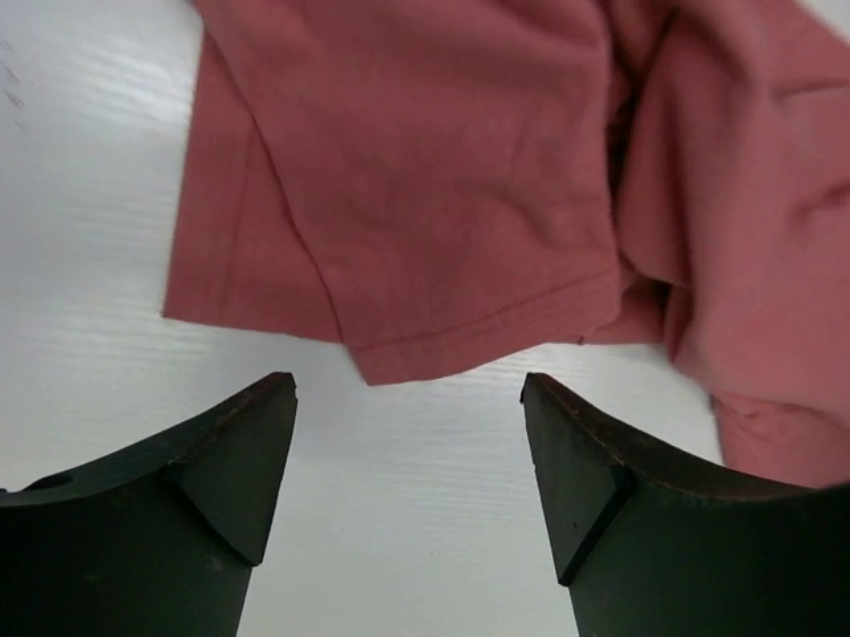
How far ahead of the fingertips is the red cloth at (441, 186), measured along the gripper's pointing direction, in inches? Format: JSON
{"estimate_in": 2.9}
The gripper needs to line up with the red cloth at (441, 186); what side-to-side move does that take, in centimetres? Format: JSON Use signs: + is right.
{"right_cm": 1.1}
